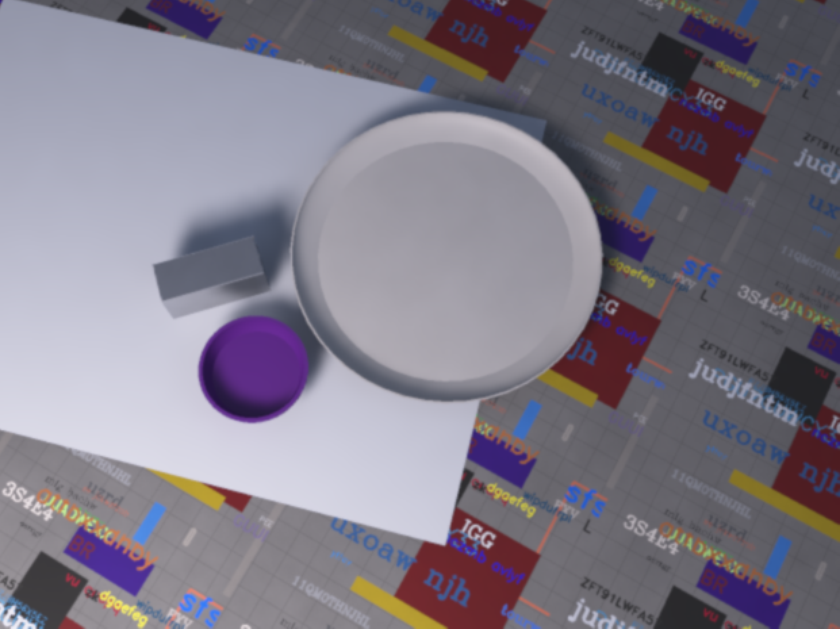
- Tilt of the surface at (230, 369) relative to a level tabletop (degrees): 0
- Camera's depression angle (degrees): 73
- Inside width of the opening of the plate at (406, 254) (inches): 9.2
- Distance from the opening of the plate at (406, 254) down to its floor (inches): 0.5
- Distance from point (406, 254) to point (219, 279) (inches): 5.7
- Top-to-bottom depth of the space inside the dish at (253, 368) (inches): 0.6
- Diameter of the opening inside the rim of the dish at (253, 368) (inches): 2.9
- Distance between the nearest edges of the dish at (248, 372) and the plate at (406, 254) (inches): 0.4
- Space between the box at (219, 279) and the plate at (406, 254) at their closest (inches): 0.7
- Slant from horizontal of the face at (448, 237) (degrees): 0
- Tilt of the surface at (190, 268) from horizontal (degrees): 0
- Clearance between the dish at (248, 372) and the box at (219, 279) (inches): 0.8
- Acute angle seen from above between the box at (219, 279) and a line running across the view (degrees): 17
